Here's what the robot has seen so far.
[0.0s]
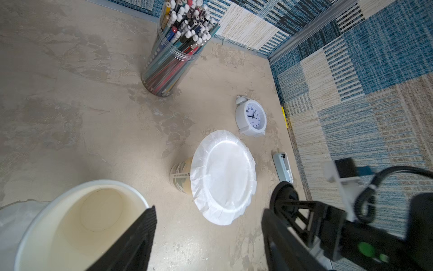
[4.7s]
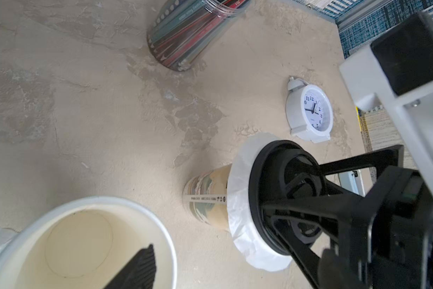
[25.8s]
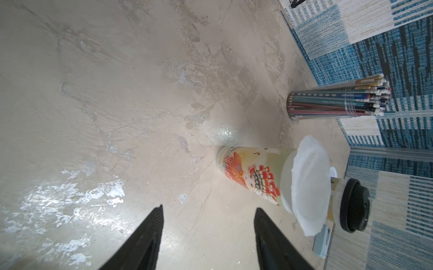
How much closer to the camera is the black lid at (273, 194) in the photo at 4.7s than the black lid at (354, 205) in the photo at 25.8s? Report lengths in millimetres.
62 mm
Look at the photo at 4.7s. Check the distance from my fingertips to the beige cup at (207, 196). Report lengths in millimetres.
177 mm
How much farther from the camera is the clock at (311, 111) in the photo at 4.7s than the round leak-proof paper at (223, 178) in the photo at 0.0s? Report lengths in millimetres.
298 mm
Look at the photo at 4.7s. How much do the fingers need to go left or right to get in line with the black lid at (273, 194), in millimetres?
28 mm to the right
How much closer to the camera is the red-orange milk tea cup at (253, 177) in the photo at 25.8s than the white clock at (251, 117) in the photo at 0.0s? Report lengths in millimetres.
273 mm
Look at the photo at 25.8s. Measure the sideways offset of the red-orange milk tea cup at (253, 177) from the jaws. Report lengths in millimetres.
64 mm to the right
